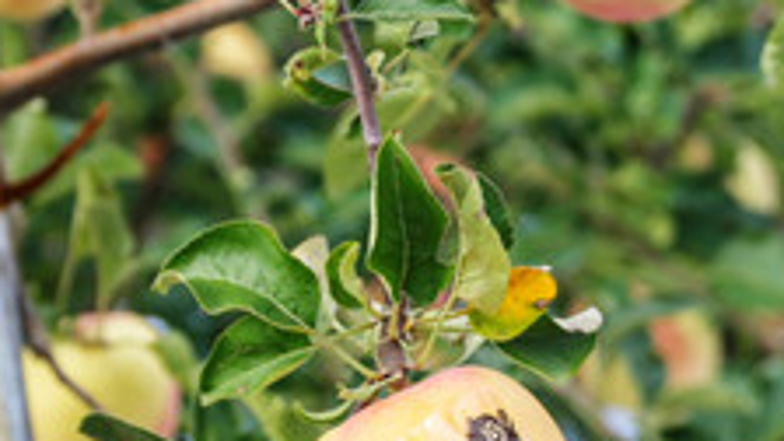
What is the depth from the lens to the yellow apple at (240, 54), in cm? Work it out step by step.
Edge pixels: (200, 55), (271, 55)
True span across the line of sight ~ 5.7 cm
Span in the image = 271 - 200 = 71 px
Focal length ~ 2070 px
Depth = focal length * true span / span in the image = 2070 * 5.7 / 71 = 166.2 cm
